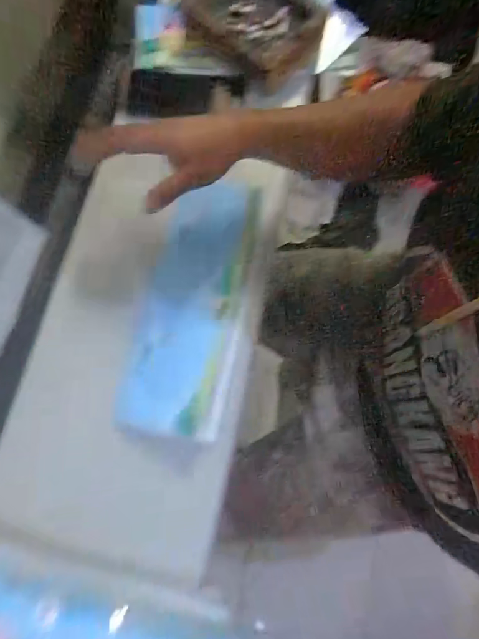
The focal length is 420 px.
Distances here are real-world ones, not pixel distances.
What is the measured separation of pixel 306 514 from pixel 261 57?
0.616m

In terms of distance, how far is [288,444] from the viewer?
589mm

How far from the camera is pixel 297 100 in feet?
2.102

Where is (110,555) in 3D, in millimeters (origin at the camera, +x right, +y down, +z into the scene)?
(-148, 272, 477)

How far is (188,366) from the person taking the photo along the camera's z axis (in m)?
0.492

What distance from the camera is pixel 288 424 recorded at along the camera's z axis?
60.1 cm

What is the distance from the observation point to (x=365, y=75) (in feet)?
3.034

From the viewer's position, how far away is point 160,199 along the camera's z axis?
0.399m

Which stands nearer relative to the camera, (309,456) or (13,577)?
(13,577)

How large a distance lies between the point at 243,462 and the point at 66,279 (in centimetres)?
33.8

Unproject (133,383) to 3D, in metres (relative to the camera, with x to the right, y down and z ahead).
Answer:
(-0.122, 0.074, 0.481)

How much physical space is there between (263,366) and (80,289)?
283 millimetres

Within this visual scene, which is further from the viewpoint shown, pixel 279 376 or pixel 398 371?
pixel 279 376

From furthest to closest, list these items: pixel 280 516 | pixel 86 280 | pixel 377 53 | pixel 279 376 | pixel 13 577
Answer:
1. pixel 377 53
2. pixel 279 376
3. pixel 280 516
4. pixel 86 280
5. pixel 13 577

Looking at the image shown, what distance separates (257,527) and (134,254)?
37.7cm

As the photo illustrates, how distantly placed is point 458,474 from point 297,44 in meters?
0.564

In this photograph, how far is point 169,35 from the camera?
583 mm

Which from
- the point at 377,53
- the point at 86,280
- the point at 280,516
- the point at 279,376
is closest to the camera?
the point at 86,280

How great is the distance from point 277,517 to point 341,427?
144 mm

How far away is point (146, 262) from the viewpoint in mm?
469

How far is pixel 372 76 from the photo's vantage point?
936mm

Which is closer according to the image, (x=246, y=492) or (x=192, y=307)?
(x=192, y=307)

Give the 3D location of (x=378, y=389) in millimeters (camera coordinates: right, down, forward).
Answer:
(148, 75, 442)
